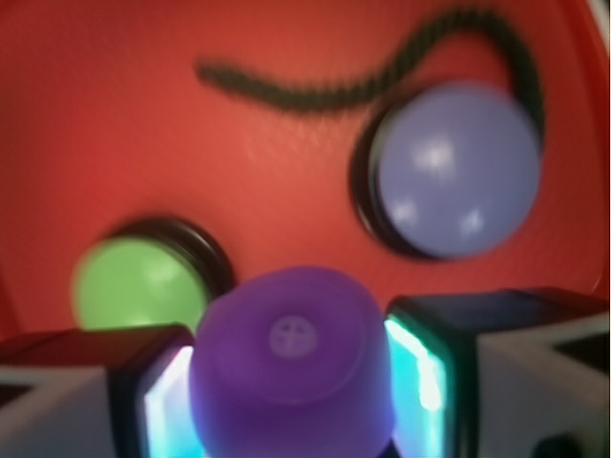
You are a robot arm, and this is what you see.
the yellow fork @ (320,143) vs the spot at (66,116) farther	not in frame
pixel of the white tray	no white tray in view
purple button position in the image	(458,166)
